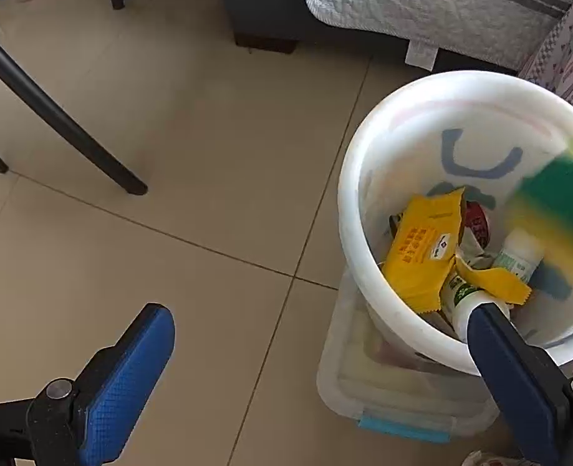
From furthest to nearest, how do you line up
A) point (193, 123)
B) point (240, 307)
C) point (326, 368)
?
point (193, 123), point (240, 307), point (326, 368)

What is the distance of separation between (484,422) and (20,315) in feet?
2.188

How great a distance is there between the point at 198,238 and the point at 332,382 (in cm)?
29.8

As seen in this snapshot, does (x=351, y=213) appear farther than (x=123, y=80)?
No

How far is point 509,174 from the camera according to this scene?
0.925 feet

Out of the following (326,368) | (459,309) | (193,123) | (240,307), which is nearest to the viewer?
(459,309)

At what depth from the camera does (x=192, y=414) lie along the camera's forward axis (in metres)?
0.449

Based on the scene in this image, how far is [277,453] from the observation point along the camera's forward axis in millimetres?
421

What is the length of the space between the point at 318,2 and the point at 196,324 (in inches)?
19.05

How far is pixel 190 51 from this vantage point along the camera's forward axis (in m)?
0.701

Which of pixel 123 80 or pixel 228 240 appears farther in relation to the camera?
pixel 123 80

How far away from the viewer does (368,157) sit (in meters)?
0.216

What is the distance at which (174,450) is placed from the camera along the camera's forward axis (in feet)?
1.416

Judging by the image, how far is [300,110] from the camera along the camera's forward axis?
2.004ft

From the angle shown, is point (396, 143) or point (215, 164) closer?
point (396, 143)

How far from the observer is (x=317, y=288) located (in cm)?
49.7

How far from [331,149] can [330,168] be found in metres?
0.035

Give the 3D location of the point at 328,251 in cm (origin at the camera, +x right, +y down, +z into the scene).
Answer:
(5.6, 2.5, 51.4)

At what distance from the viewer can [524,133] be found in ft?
0.780

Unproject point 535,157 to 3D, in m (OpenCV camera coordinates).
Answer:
(0.192, -0.056, 0.248)

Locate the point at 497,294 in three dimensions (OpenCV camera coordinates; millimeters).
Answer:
(146, 46, 238)

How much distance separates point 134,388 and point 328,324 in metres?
0.410

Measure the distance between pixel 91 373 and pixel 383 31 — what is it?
563 mm
